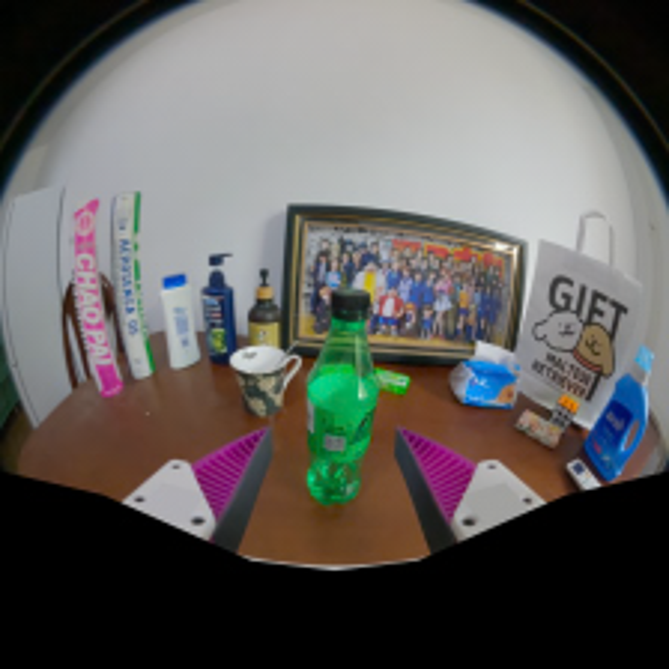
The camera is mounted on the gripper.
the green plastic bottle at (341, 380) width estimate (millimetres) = 54
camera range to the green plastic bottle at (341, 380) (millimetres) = 201
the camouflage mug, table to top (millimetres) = 92
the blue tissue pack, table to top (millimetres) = 83
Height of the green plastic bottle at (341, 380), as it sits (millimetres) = 242
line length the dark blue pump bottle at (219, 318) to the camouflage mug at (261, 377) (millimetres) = 213
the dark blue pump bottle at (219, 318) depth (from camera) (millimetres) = 510
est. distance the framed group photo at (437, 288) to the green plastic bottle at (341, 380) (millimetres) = 466
